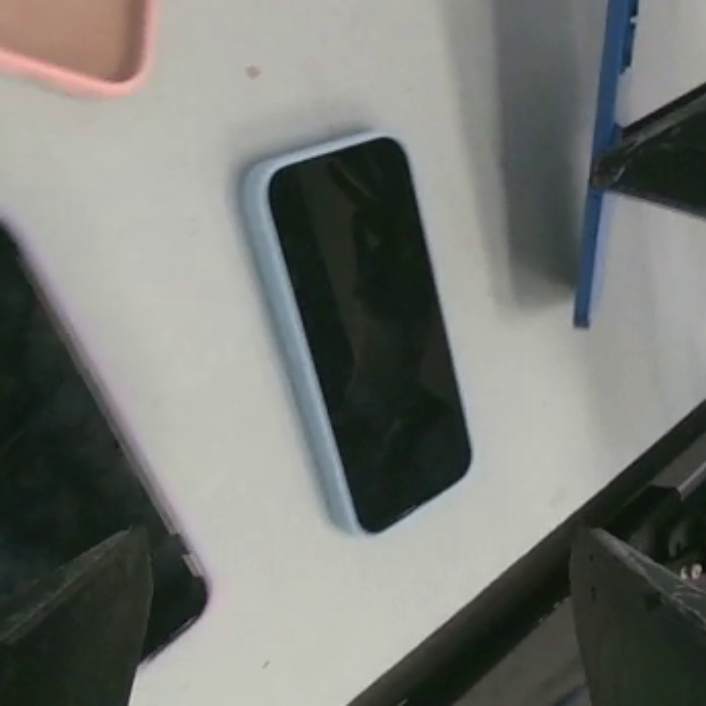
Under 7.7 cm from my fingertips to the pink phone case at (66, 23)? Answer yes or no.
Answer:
No.
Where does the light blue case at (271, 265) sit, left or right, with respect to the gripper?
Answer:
Confirmed: left.
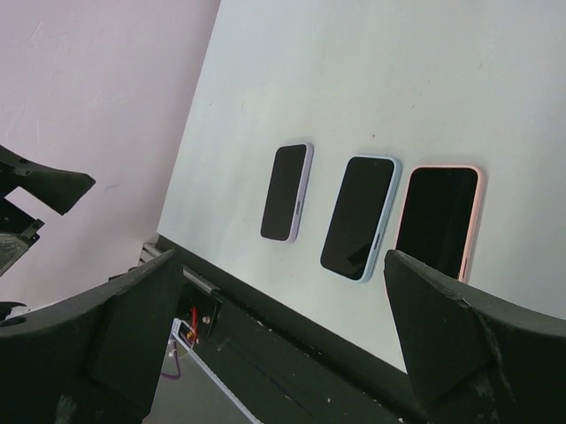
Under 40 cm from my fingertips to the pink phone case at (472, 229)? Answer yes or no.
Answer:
Yes.
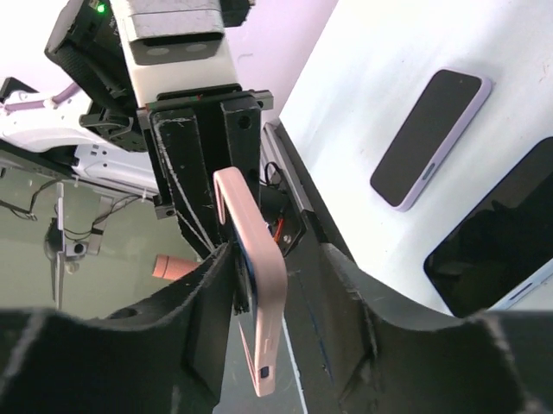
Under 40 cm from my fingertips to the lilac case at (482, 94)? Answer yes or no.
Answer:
Yes.
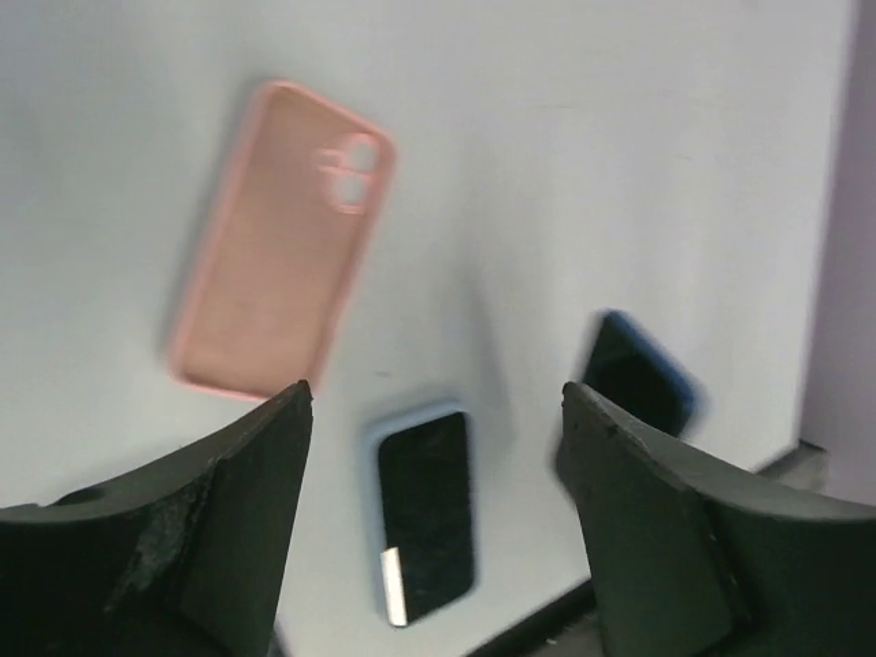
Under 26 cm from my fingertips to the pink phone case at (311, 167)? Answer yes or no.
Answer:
Yes.
